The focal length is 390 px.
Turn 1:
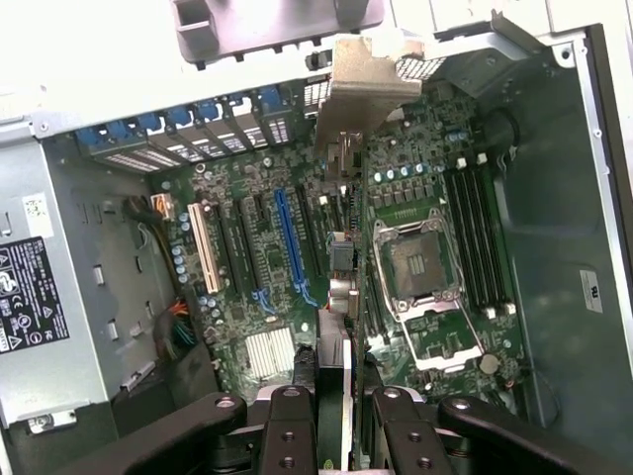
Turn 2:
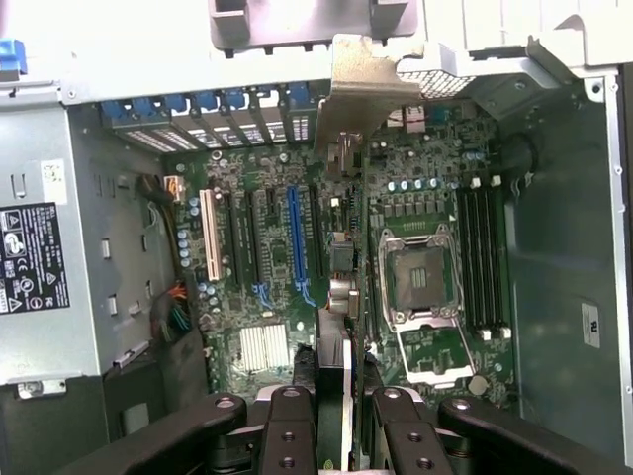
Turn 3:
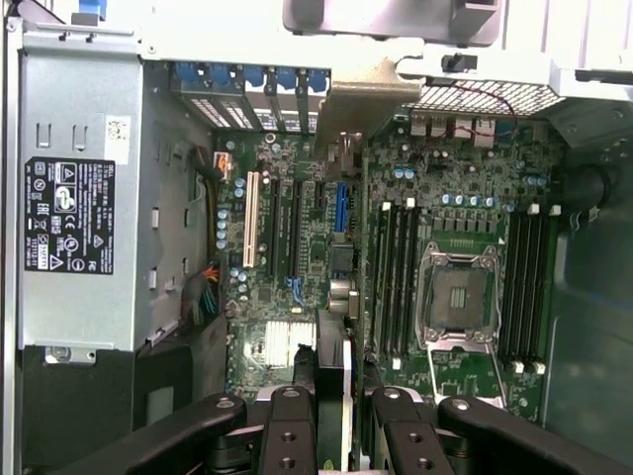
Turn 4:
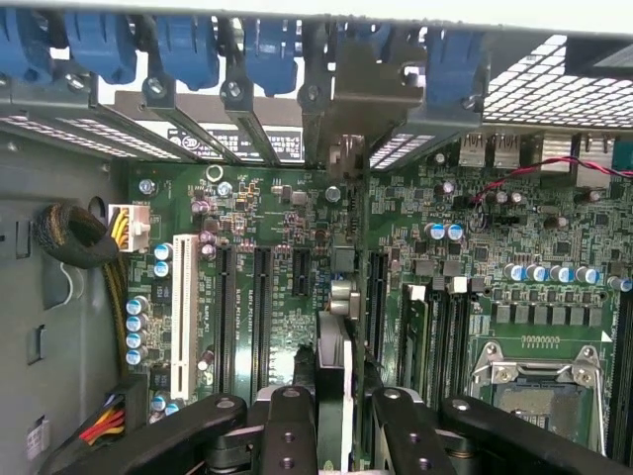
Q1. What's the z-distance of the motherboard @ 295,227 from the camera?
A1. Looks like 8.3 inches.

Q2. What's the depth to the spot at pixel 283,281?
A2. About 8.4 inches.

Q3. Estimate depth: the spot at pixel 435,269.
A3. The camera is 8.4 inches from the spot at pixel 435,269.

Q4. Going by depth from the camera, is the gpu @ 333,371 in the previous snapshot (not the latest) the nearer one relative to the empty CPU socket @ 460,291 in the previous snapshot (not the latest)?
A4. Yes

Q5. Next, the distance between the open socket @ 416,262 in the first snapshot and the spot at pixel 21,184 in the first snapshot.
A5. Around 12.5 inches, point to point.

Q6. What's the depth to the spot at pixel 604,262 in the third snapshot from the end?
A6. 9.8 inches or so.

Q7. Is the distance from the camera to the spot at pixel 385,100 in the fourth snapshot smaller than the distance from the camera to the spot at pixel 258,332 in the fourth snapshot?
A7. Yes

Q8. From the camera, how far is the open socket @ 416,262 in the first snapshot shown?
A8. About 15.0 inches.

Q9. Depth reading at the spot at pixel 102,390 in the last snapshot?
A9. I'd say 7.9 inches.

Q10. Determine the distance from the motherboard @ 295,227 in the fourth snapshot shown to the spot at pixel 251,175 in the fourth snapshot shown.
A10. Around 1.4 inches.

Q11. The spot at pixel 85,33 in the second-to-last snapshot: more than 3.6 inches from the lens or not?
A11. Yes

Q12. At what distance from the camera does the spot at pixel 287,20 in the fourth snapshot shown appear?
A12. About 2.4 inches from the camera.

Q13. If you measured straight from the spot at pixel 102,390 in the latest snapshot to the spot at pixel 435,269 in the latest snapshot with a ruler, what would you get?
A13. The distance is about 7.4 inches.

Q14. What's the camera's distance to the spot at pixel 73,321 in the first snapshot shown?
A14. I'd say 9.2 inches.

